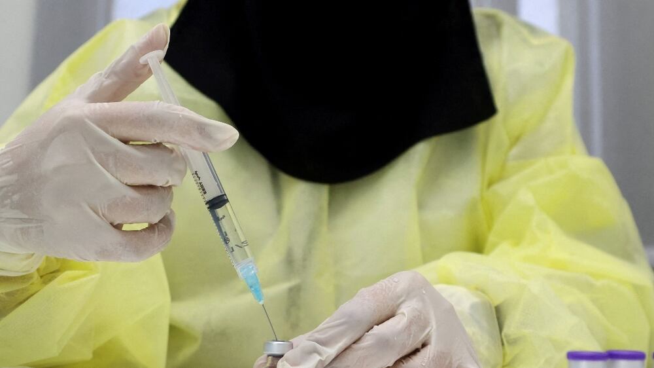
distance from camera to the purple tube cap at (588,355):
41 cm
